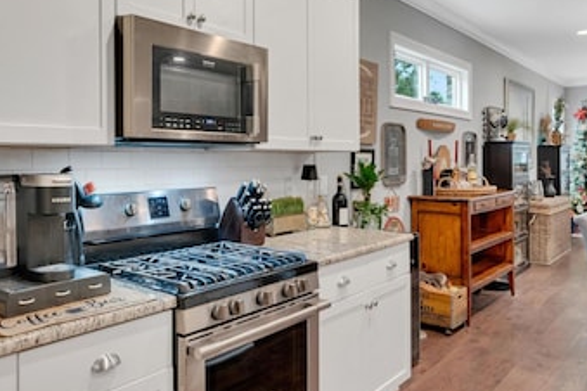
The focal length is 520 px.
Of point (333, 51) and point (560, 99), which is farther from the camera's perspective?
point (560, 99)

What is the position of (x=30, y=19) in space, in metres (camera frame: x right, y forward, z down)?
(-0.80, 1.45, -0.54)

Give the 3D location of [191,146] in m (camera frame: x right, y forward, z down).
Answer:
(-0.45, 2.20, -0.22)

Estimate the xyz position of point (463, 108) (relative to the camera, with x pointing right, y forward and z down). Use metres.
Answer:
(1.76, 5.79, -0.94)

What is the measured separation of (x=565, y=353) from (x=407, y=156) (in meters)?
1.81

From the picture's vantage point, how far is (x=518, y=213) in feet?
21.5

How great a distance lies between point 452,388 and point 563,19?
4.31 metres

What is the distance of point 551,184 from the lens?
823 centimetres

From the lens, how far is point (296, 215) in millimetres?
2989

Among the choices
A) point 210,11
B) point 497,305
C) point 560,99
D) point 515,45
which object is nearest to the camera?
point 210,11

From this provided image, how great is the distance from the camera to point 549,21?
580 centimetres

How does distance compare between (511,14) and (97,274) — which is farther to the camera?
(511,14)

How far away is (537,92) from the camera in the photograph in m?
8.64

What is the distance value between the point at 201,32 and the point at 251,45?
29 centimetres

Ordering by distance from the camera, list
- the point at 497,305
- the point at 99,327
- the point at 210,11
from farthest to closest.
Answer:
the point at 497,305, the point at 210,11, the point at 99,327

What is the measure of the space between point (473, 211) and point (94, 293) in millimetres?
3647

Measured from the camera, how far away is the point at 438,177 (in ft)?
16.2

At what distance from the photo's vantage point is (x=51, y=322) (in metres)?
1.25

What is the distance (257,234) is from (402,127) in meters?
2.46

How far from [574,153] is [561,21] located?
15.5 ft

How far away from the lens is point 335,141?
291cm

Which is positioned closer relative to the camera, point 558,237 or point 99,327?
point 99,327

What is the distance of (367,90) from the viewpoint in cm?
393
